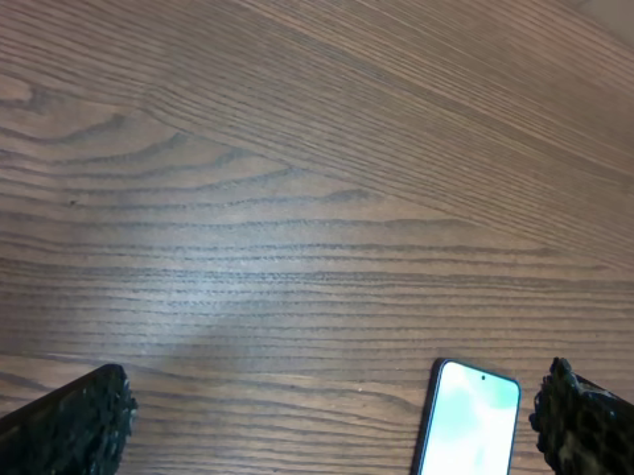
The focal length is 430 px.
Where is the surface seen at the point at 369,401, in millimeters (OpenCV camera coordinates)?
(32, 100, 257)

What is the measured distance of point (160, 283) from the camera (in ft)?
0.723

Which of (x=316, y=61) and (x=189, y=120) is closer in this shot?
(x=189, y=120)

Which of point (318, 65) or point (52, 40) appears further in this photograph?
point (318, 65)

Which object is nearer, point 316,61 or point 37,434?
point 37,434

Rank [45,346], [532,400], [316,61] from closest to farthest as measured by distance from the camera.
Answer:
1. [45,346]
2. [316,61]
3. [532,400]

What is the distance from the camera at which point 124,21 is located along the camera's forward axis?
0.232m

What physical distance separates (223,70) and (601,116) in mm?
366

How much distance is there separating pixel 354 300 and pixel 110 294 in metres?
0.133

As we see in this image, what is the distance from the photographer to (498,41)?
35.4 centimetres

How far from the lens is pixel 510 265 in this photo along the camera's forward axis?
1.056ft

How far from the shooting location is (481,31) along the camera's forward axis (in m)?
0.346

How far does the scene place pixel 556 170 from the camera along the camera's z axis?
0.362 meters

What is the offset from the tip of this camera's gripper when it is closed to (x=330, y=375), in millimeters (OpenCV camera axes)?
(3, 47, 155)

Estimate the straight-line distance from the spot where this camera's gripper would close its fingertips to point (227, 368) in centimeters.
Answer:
14.6

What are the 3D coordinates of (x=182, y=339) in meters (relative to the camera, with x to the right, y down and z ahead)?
(-0.067, 0.052, 0.221)

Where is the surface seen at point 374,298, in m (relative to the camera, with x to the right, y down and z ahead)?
(0.037, 0.039, 0.269)

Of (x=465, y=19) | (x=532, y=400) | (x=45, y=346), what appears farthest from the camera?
(x=465, y=19)

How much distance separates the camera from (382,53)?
0.984ft

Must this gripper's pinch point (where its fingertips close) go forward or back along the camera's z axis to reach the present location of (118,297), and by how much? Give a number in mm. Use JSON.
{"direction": "forward", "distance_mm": 117}

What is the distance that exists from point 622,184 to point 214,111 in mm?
391

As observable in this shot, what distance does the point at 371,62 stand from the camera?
29.5 centimetres

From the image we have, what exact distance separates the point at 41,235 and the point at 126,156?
5.4 centimetres

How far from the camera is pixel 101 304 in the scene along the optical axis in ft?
0.684

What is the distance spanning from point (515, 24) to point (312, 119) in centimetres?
23.3

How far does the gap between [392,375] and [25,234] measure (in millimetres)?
210

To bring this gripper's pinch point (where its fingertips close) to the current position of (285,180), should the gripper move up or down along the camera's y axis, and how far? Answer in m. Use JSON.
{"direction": "up", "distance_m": 0.068}
